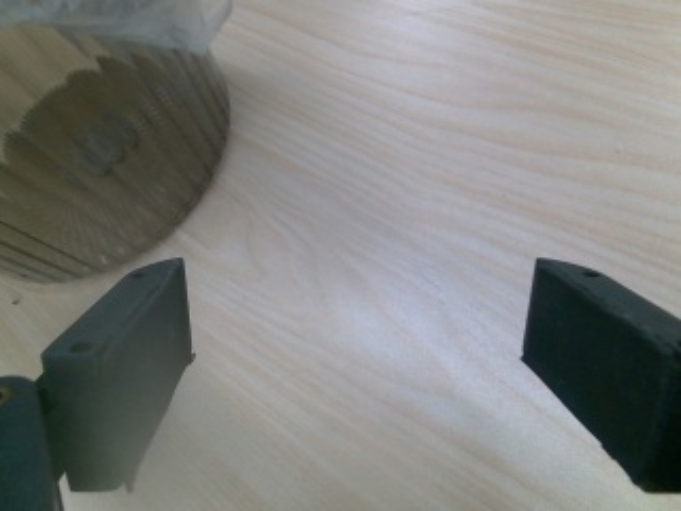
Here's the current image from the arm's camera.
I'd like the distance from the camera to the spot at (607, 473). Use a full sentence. The estimated depth of the spot at (607, 473) from the camera is 6.1 inches.
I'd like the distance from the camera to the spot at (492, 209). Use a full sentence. The estimated depth of the spot at (492, 209) from the camera is 7.9 inches.
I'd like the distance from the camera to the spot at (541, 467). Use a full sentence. The estimated depth of the spot at (541, 467) from the camera is 6.3 inches.
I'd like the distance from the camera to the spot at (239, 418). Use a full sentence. The estimated depth of the spot at (239, 418) from the camera is 7.4 inches.
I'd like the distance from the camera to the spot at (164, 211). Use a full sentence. The estimated depth of the spot at (164, 211) from the camera is 8.7 inches.
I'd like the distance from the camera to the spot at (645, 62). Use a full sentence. The estimated depth of the spot at (645, 62) from the camera is 8.6 inches.
